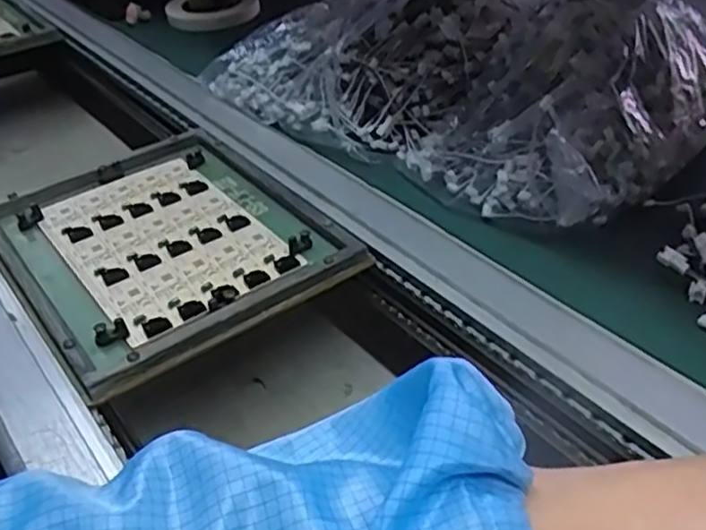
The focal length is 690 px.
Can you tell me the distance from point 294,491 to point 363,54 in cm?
48.2

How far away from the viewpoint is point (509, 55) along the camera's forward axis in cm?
55.3

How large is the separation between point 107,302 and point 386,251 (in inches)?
7.42

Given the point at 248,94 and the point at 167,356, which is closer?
the point at 167,356

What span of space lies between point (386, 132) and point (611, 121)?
0.649 ft

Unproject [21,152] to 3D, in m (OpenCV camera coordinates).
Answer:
(-0.413, -0.140, 0.867)

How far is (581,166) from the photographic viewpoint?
1.440ft

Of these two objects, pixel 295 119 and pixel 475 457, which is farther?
pixel 295 119

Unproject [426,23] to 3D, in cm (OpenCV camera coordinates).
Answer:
(6.6, -21.9, 64.1)

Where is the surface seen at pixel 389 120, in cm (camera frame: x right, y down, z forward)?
(3.1, -12.4, 60.2)

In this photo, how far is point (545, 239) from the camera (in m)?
0.495

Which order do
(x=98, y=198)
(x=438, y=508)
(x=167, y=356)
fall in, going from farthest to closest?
1. (x=98, y=198)
2. (x=167, y=356)
3. (x=438, y=508)

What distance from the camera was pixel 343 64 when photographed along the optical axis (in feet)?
2.074

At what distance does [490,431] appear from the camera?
0.231 meters

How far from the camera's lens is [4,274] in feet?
1.575

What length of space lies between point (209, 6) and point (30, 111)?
11.65 inches

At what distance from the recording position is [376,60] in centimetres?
62.8

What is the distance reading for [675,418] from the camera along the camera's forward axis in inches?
14.19

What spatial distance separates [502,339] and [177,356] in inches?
7.59

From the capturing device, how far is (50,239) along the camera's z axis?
0.514m

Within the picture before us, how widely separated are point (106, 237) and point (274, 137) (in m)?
0.205

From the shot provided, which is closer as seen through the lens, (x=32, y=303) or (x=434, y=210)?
(x=32, y=303)

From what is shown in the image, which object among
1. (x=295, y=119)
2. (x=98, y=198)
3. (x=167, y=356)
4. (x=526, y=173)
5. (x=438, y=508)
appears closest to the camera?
(x=438, y=508)
